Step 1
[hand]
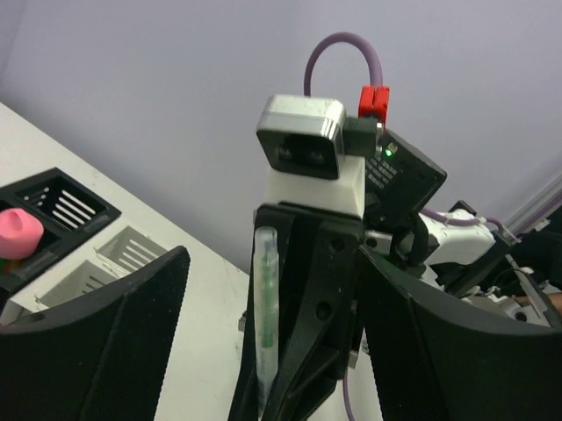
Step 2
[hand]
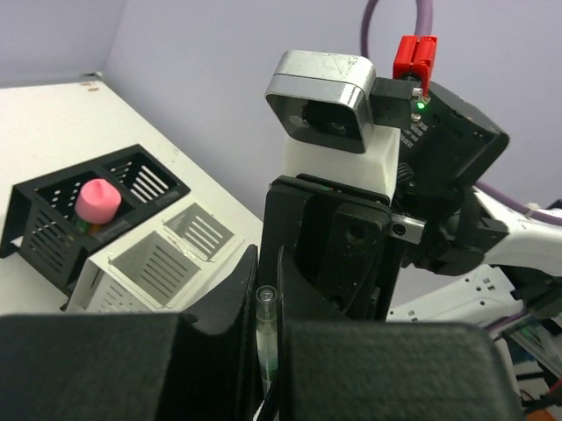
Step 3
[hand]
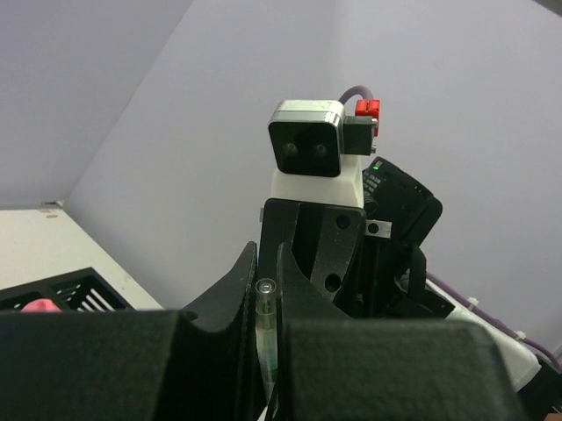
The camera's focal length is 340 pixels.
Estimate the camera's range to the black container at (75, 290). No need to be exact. about 48 centimetres
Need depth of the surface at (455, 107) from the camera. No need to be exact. about 64 centimetres
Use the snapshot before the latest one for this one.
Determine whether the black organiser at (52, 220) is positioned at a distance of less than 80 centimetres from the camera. yep
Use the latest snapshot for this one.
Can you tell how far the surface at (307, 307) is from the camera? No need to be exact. about 8 centimetres
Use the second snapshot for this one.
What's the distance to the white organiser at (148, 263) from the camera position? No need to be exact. about 45 centimetres
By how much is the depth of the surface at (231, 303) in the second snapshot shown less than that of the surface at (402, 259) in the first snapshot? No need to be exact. 20 centimetres
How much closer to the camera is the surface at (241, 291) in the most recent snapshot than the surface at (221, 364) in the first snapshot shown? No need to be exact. 45 centimetres
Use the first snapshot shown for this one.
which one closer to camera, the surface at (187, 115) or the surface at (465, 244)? the surface at (465, 244)
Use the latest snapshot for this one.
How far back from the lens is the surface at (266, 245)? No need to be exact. about 19 centimetres
